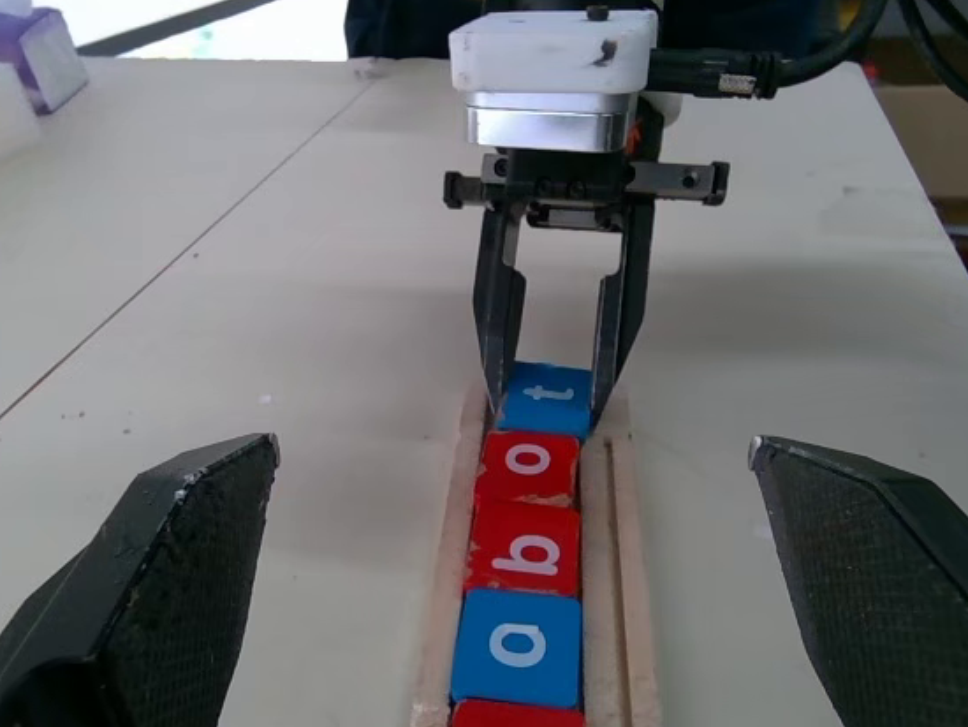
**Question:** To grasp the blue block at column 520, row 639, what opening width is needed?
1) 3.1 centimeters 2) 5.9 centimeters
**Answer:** 1)

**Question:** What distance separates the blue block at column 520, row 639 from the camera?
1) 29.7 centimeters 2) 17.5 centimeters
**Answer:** 2)

